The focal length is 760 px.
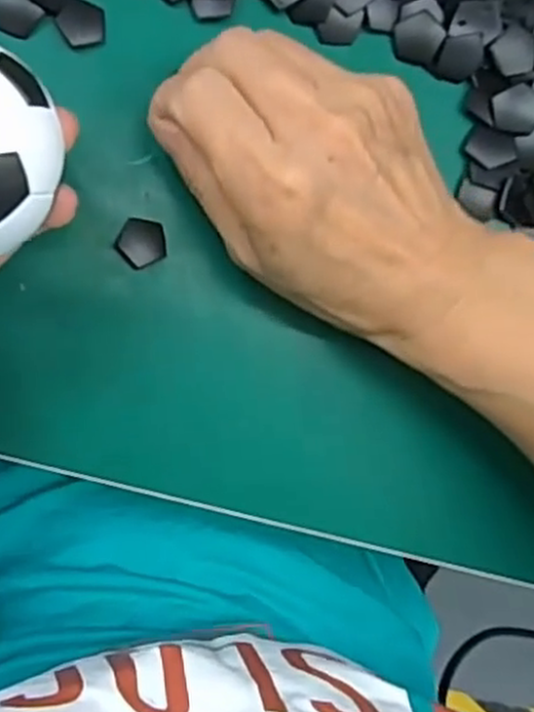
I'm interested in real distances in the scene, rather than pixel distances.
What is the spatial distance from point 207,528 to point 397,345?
0.407 ft

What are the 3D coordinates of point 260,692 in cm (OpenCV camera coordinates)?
(-0.4, 10.1, 24.0)

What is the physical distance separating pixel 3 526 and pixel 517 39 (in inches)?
11.31

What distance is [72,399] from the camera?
0.286 m

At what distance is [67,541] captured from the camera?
32.1cm

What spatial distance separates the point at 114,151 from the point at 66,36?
46 mm

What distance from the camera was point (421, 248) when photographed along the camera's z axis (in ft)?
0.842

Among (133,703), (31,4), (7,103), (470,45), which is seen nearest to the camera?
(7,103)

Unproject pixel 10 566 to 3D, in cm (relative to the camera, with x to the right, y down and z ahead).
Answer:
(-10.9, 8.8, 31.1)

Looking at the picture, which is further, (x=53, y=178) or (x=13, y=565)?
(x=13, y=565)

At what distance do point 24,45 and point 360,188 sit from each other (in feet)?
0.452

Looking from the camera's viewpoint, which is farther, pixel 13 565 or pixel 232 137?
pixel 13 565

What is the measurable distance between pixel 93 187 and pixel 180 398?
8.9 centimetres

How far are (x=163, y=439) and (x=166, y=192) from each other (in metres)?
0.097

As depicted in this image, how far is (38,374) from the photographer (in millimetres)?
279

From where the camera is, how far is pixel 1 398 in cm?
27.3

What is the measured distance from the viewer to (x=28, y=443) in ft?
0.918

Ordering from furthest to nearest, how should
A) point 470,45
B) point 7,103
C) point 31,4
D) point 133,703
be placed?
point 470,45 > point 31,4 > point 133,703 > point 7,103

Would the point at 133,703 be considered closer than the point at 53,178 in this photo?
No

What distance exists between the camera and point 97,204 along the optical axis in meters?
0.278

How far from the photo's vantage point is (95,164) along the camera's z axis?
278 mm

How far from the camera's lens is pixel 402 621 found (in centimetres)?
38.0

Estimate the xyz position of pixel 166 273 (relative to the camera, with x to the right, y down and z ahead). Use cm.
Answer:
(-4.0, -3.2, 29.0)
